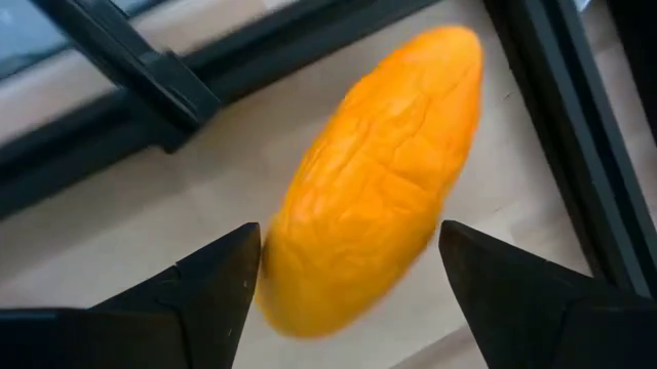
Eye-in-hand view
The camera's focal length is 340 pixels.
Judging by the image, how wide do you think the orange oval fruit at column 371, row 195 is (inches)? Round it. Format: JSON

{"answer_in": 2}

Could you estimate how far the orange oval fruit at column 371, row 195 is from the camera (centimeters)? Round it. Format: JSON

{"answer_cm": 10}

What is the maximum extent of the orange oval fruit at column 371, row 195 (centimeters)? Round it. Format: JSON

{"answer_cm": 11}

